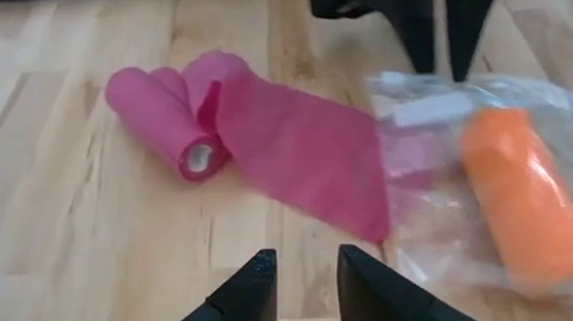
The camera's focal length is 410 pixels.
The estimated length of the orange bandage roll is 10.2 cm.
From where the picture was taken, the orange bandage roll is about 20.0 cm away.
